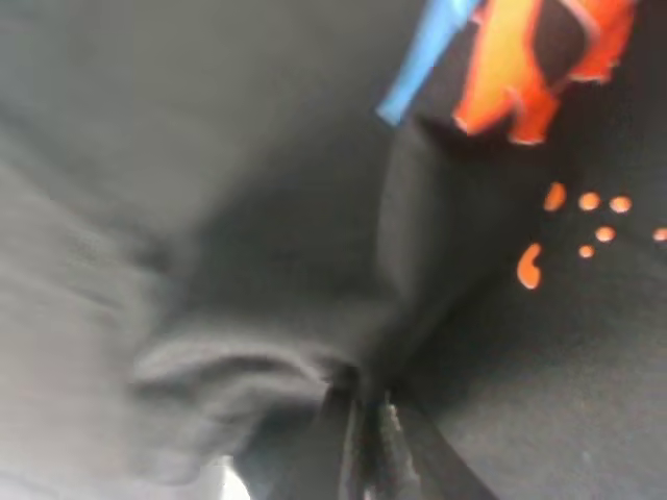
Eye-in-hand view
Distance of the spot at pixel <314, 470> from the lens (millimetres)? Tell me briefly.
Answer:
The distance from the camera to the spot at pixel <314, 470> is 89 millimetres.
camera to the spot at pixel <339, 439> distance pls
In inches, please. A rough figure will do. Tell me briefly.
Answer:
The z-distance from the camera to the spot at pixel <339, 439> is 4 inches.
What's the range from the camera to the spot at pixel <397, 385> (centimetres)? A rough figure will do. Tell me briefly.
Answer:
Measured from the camera, the spot at pixel <397, 385> is 12 centimetres away.
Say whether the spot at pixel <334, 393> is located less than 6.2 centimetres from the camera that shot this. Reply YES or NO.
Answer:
NO.
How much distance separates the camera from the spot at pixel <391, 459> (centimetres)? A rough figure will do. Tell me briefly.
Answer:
The spot at pixel <391, 459> is at a depth of 11 centimetres.
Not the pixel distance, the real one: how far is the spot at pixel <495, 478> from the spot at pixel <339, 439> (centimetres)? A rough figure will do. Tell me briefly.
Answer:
Straight-line distance, the spot at pixel <495, 478> to the spot at pixel <339, 439>: 9 centimetres.
